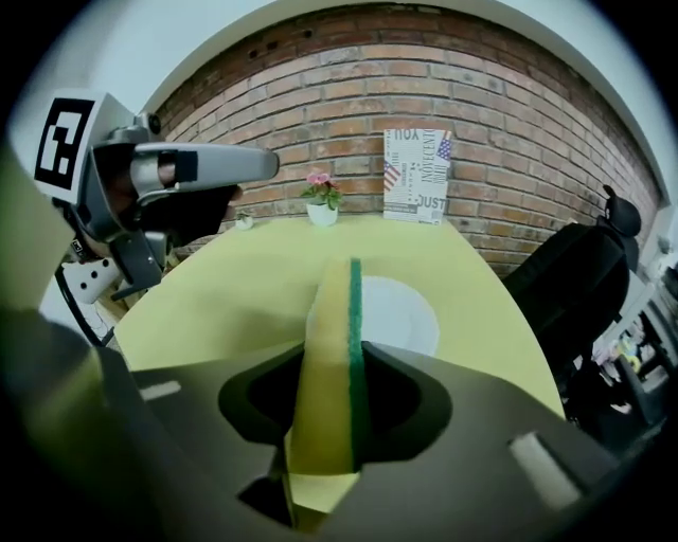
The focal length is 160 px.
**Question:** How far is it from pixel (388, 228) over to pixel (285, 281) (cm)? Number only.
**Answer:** 29.7

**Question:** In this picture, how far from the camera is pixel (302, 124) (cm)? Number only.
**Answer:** 38.5

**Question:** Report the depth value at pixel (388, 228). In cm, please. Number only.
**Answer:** 41.7

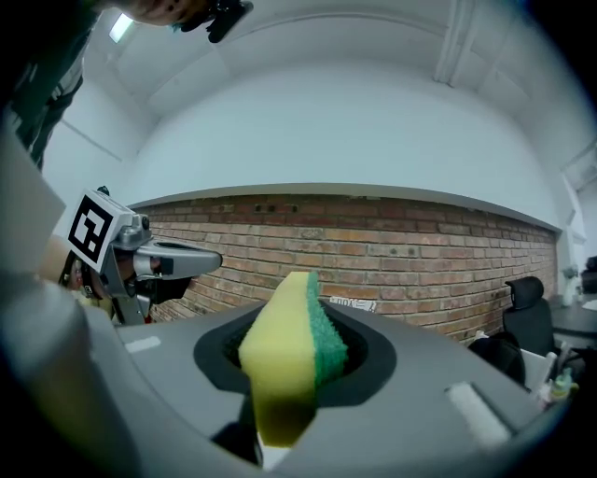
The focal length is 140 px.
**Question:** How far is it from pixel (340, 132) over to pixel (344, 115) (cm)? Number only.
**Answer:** 14.2

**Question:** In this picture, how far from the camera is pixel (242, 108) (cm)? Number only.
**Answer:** 72.6

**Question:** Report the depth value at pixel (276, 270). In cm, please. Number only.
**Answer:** 60.6

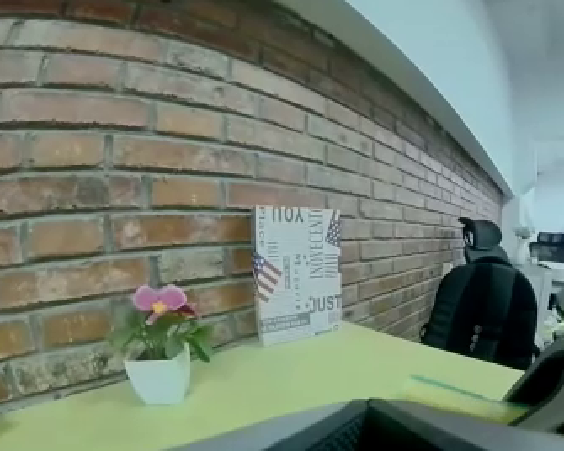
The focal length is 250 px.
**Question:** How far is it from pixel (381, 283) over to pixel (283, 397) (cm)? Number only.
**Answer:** 53.8

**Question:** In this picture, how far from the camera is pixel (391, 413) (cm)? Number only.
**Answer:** 6.9

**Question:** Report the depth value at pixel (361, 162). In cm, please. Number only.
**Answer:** 67.0

